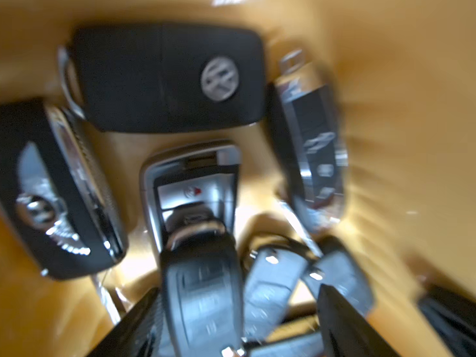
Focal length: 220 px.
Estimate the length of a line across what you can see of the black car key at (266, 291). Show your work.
Physical size ~ 5.8 cm
Endpoints: (246, 337), (286, 248)
Size in the image = sqrt((286 - 246)**2 + (337 - 248)**2) = 98 px
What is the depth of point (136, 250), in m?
0.106
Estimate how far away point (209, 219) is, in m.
0.091
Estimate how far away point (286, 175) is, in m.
0.105
